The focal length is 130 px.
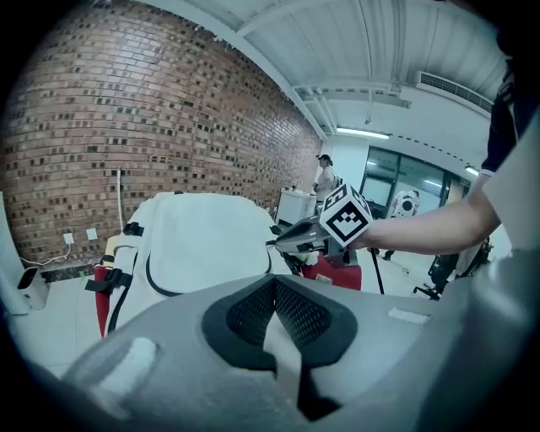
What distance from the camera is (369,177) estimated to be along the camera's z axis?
298.8 centimetres

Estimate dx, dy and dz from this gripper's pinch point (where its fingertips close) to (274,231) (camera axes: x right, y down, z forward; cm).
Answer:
(0.0, -0.4, 23.3)

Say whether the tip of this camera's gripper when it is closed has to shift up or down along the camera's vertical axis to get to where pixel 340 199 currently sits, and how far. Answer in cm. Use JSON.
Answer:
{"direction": "up", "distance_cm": 7.4}

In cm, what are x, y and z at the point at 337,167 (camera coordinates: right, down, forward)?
(189.5, -132.1, 328.9)

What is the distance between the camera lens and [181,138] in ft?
2.907

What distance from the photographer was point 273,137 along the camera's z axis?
1.791 metres

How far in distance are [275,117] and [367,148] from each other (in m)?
2.875

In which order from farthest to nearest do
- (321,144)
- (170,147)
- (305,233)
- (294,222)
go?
1. (321,144)
2. (294,222)
3. (170,147)
4. (305,233)

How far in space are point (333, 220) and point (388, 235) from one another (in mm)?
124

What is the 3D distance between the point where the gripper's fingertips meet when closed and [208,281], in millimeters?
133

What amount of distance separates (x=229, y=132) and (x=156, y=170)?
2.755ft

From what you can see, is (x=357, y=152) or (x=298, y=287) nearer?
(x=298, y=287)

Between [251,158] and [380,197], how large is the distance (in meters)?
3.578

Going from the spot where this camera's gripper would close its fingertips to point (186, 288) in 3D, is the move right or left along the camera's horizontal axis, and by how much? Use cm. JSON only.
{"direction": "left", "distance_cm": 13.3}

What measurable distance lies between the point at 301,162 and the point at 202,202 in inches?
110.35

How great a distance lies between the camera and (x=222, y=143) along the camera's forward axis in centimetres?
121.3

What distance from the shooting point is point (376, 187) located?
2.939 meters

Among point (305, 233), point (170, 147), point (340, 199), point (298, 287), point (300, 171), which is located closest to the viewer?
point (298, 287)

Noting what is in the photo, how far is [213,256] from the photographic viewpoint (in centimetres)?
21.0

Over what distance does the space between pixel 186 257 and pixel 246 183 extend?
158.5 cm

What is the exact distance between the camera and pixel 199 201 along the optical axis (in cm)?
31.4

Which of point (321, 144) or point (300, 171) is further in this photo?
point (321, 144)

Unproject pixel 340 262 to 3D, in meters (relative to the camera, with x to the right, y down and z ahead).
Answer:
(0.139, 0.100, 0.229)

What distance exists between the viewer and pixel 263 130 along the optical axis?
158.2cm

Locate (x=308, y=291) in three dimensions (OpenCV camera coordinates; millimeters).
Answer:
(25, 52, 76)

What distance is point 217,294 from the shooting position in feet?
0.233

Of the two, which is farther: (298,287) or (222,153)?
(222,153)
